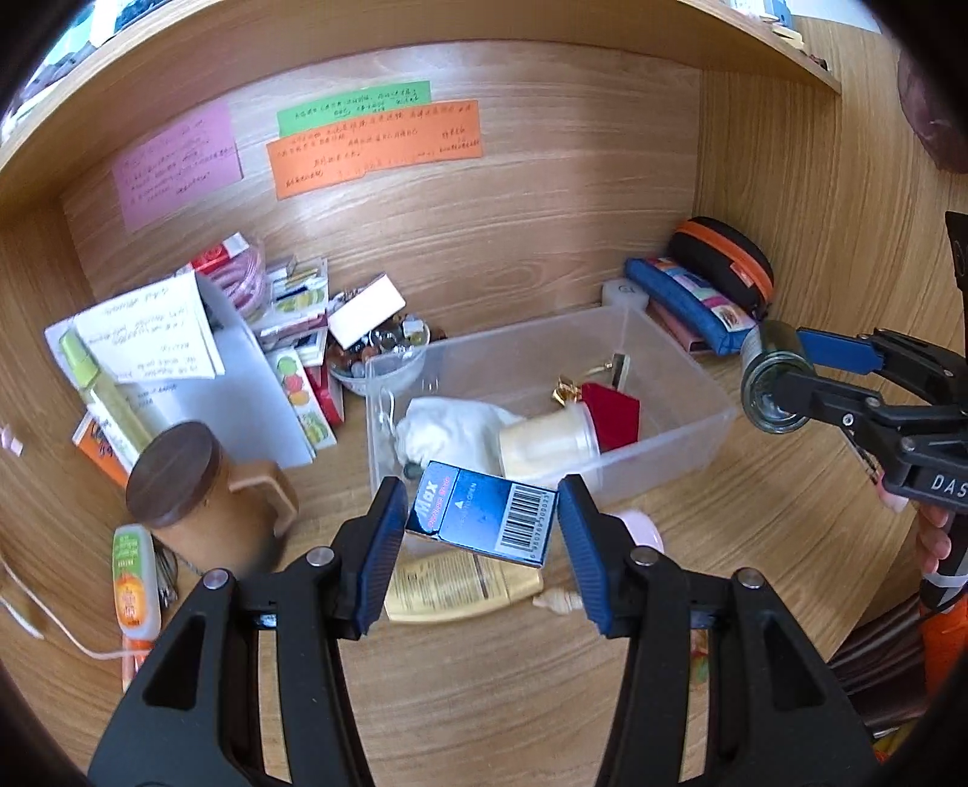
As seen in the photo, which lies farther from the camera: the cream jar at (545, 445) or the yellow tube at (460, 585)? the cream jar
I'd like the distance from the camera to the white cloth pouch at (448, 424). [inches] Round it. about 11 inches
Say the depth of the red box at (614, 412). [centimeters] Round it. about 32 centimeters
